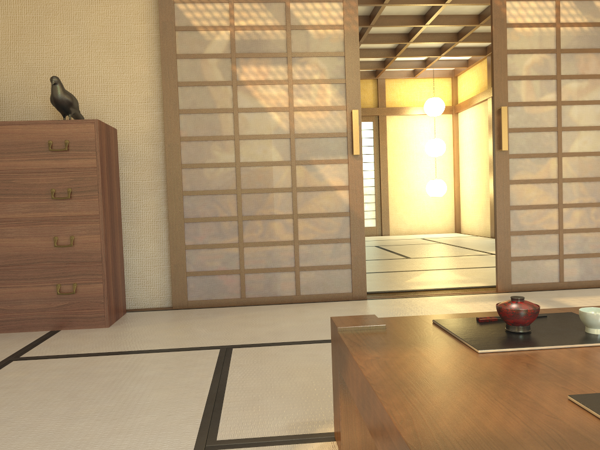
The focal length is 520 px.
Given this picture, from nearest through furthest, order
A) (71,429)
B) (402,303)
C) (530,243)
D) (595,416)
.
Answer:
(595,416)
(71,429)
(402,303)
(530,243)

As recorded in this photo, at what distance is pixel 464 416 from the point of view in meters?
0.81

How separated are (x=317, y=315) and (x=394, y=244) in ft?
15.7

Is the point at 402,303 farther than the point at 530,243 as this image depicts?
No

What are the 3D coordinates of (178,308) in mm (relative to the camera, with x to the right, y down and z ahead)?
(-813, 559, 3476)

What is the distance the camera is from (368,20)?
664cm

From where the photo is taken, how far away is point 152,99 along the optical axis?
352 centimetres

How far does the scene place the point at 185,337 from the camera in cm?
269

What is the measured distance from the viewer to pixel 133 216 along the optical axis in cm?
354

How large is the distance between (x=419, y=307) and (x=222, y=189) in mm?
1488

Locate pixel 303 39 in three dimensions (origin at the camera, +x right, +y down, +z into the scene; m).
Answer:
(0.02, -1.25, 3.49)

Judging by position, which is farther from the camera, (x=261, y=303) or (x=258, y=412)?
(x=261, y=303)

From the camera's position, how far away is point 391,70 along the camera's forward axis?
31.3 ft

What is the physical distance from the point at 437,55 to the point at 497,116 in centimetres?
502

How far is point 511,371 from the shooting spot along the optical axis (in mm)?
1000

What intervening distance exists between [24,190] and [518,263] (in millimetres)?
3216

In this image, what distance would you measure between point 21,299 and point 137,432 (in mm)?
1749

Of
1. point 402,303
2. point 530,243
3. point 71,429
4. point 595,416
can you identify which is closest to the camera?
point 595,416

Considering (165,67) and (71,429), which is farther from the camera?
(165,67)

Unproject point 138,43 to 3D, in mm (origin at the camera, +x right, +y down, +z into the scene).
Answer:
(-1087, -1226, 3500)

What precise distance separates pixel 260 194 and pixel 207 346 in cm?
129

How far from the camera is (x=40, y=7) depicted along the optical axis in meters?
3.44

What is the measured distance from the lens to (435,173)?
9740mm
